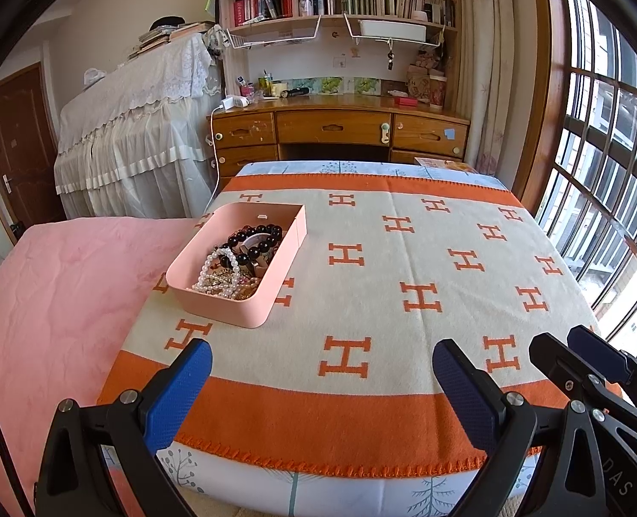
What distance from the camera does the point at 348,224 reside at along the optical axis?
403 millimetres

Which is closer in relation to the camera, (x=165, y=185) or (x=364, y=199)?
(x=364, y=199)

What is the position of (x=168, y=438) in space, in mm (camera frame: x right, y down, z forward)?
(-50, 59, 62)

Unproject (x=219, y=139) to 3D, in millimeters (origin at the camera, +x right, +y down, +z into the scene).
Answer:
(-464, -562, 1092)

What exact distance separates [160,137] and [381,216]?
3.841ft

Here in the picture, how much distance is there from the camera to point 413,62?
1.11 meters

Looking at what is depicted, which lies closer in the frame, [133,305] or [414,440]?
[414,440]

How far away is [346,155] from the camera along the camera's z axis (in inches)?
44.04

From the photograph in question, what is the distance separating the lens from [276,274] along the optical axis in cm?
29.2

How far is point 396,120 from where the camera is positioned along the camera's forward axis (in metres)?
0.94

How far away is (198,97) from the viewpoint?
1.06 metres

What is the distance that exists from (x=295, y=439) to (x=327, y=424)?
0.03 m

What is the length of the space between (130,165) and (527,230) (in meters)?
1.67

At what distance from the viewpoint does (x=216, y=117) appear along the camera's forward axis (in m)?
1.02

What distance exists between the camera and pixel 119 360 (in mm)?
231

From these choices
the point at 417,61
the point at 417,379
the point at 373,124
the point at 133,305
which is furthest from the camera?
the point at 417,61

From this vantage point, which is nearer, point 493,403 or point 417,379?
point 493,403

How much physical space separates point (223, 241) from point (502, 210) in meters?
0.53

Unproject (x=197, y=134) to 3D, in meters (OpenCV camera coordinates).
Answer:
(-0.605, -0.627, 1.118)

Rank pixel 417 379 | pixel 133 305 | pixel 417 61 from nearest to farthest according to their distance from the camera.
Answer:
pixel 417 379, pixel 133 305, pixel 417 61

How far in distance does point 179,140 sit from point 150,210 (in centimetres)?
50.6

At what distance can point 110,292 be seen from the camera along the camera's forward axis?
0.49 meters

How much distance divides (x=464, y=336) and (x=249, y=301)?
227 mm
